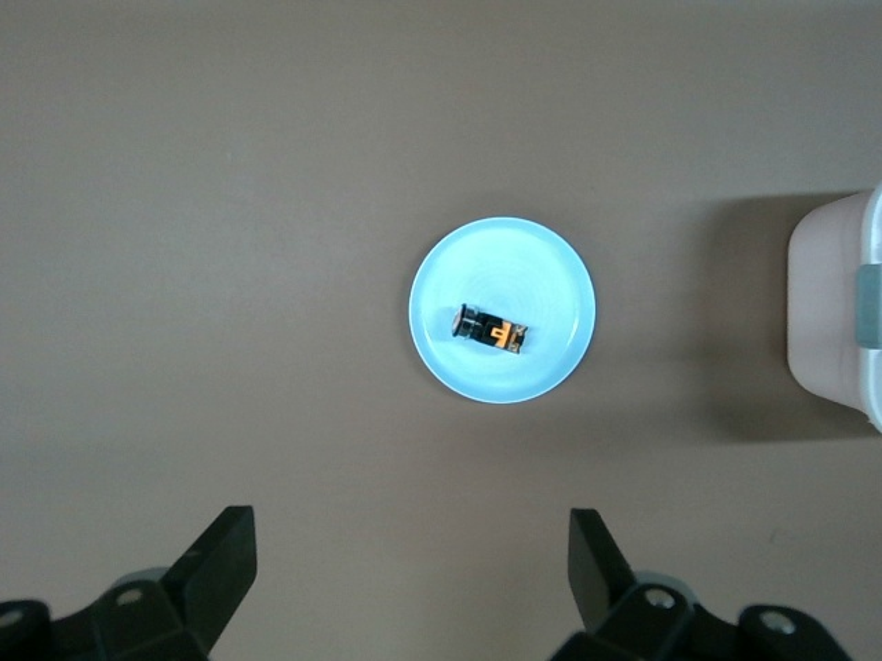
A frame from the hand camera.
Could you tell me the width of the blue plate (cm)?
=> 18.8 cm
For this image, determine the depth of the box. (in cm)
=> 45.4 cm
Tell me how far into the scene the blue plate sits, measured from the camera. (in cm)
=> 54.9 cm
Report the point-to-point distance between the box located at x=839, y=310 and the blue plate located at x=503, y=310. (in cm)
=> 29.5 cm
